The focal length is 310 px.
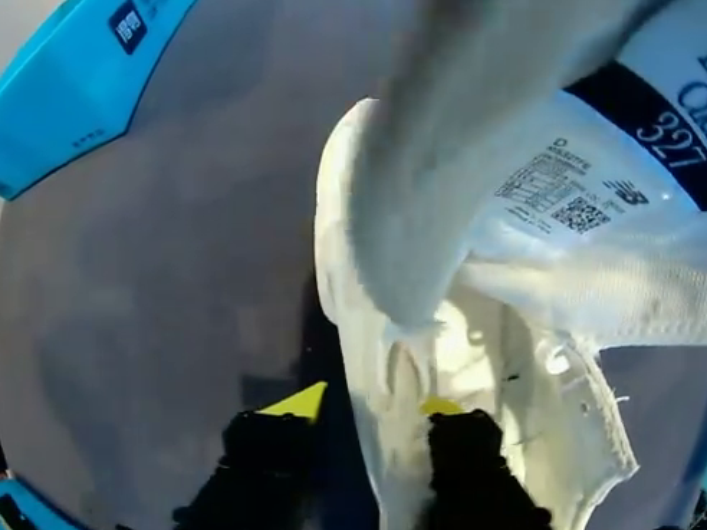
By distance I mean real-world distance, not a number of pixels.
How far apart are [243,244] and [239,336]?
56 mm

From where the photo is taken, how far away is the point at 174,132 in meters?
0.207

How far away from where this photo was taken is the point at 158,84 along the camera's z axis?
22.7cm

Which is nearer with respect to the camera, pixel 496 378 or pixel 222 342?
pixel 496 378

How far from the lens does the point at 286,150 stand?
7.70 inches

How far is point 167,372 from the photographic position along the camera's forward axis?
16.1 centimetres

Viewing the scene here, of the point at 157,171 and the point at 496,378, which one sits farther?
the point at 157,171

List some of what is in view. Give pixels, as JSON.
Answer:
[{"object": "tongue", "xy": [657, 160]}]

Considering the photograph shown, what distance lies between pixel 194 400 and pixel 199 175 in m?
0.153

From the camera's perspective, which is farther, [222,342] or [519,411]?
[222,342]

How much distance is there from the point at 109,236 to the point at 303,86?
0.197 m

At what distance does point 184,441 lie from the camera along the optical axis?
0.491 ft

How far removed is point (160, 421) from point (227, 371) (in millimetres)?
69

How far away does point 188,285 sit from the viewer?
0.572 feet

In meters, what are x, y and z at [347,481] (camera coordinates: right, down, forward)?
(-0.005, 0.125, 0.143)

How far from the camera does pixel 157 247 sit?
182 millimetres

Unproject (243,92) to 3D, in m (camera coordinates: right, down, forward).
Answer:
(-0.093, -0.144, 0.213)

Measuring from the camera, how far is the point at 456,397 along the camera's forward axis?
13.3cm
